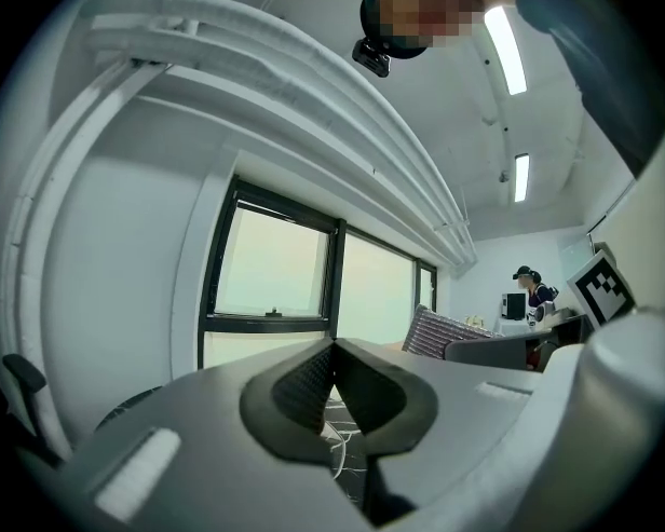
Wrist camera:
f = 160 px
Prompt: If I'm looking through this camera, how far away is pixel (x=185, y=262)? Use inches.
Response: about 20.1 in

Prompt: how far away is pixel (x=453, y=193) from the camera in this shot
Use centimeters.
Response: about 264.2 cm

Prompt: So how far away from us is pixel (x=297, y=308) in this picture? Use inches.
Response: about 47.5 in

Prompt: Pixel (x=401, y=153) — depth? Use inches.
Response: about 34.0 in

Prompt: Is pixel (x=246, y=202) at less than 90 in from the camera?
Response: yep

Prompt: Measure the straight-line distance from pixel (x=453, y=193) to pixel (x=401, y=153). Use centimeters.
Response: about 277.5 cm

